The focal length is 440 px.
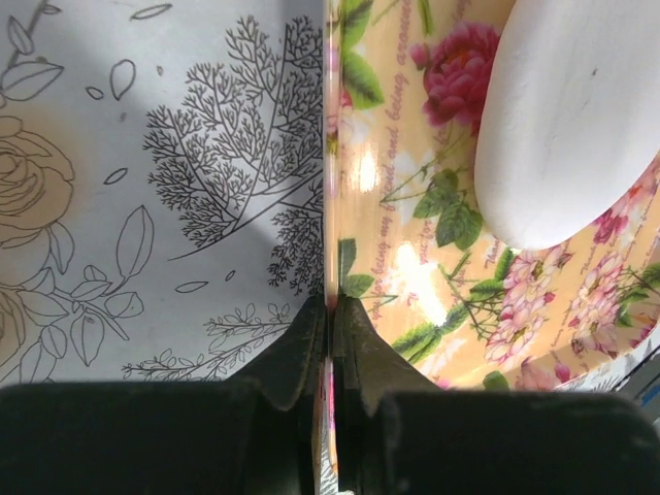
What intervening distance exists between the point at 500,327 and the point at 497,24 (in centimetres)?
13.3

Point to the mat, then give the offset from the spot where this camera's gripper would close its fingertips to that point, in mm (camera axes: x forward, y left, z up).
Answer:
(417, 258), offset (8, -30, 16)

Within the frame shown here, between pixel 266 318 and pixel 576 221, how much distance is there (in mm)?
119

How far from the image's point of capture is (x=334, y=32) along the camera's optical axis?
105mm

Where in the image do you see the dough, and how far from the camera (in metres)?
(582,113), 0.135 metres

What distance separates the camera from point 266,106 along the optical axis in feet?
0.370

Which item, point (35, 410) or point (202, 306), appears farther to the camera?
point (202, 306)

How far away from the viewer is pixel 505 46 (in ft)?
0.371

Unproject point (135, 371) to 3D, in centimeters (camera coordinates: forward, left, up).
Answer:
(13.2, 5.8, -3.7)

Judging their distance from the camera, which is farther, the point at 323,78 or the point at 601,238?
the point at 601,238

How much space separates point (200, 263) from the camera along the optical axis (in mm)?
125

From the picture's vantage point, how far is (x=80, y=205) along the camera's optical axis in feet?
0.344

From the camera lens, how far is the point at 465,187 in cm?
15.1

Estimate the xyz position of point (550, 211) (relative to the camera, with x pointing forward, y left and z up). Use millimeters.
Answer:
(152, -76, 12)

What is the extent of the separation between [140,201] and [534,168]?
0.114 metres

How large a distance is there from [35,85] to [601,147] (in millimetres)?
164

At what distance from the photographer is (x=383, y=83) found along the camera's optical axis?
11.9 centimetres

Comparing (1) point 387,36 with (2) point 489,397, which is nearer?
(2) point 489,397

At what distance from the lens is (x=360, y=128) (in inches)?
4.83
